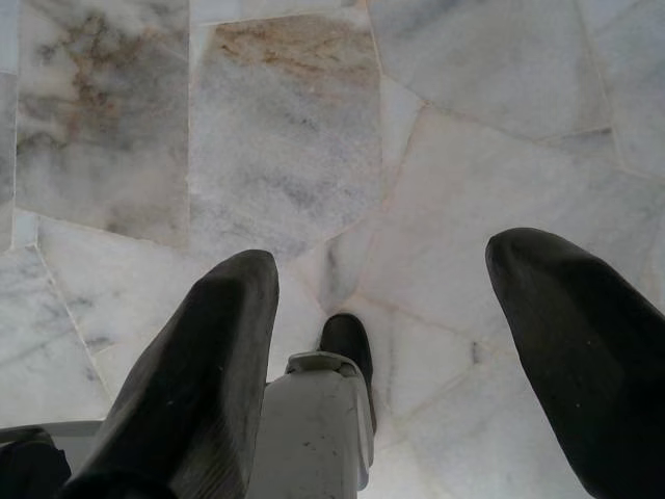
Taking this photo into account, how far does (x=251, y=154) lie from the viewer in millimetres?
672

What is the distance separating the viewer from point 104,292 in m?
0.685

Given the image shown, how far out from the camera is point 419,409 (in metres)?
0.627

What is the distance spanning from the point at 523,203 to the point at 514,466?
38.7cm

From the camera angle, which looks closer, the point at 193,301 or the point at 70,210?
the point at 193,301

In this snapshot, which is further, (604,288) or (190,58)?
(190,58)

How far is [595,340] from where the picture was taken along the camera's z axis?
6.3 centimetres

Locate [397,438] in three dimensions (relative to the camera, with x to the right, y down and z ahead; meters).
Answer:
(0.098, 0.293, 0.628)

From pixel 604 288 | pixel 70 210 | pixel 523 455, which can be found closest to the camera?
pixel 604 288

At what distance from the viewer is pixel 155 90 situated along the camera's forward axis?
27.41 inches

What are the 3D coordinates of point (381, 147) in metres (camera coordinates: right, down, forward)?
(0.077, -0.149, 0.652)

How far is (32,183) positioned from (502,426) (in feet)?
2.792

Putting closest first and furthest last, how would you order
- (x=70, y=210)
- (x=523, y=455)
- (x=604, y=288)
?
(x=604, y=288), (x=523, y=455), (x=70, y=210)

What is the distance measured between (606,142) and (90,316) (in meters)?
0.851

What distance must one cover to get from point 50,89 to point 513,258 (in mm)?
860

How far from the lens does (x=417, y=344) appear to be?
63.2 cm

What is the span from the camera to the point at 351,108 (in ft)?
2.164

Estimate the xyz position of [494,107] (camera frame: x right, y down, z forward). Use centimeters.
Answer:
(24.7, -20.7, 64.0)

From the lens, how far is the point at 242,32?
686mm

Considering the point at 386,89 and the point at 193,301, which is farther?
the point at 386,89

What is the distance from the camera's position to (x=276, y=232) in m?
0.662

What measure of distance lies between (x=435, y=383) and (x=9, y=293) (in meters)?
0.713

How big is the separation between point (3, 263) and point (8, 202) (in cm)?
10.5
